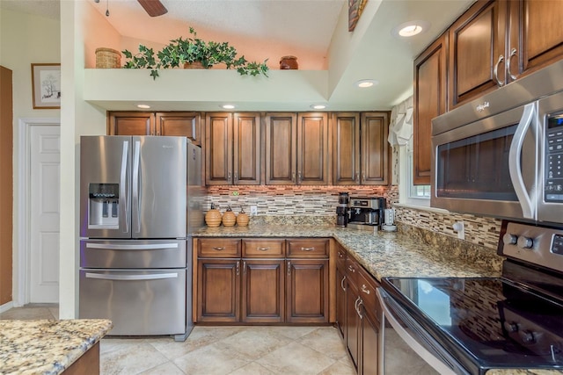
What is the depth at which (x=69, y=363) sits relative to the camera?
659 millimetres

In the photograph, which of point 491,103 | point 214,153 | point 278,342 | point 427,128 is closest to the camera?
point 491,103

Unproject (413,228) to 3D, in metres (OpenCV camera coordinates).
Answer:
(1.14, 0.36, 2.48)

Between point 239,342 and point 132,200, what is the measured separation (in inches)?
60.2

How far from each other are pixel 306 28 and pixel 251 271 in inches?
93.8

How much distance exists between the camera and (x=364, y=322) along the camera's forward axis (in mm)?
1679

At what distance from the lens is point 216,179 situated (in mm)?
3086

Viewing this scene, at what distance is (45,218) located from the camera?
3258 mm

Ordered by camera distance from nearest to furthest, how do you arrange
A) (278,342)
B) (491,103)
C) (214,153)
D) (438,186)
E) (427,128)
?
(491,103) < (438,186) < (427,128) < (278,342) < (214,153)

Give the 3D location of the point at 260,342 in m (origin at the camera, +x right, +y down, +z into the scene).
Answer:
(-0.18, 1.33, 2.47)

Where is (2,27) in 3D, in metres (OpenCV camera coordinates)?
(-3.07, -1.76, 3.15)

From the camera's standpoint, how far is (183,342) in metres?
2.47

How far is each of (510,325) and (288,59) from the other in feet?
8.87

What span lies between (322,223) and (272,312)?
1.14 m

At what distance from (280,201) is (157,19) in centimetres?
228

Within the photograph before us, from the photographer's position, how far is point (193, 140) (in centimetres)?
307

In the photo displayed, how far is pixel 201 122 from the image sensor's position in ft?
10.1

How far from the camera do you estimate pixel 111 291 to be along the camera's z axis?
2482mm

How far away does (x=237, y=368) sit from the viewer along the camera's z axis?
2121 millimetres

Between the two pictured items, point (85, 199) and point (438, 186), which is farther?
point (85, 199)

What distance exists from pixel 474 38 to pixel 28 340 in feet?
6.30

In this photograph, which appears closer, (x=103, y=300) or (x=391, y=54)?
(x=391, y=54)

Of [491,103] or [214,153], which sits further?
[214,153]
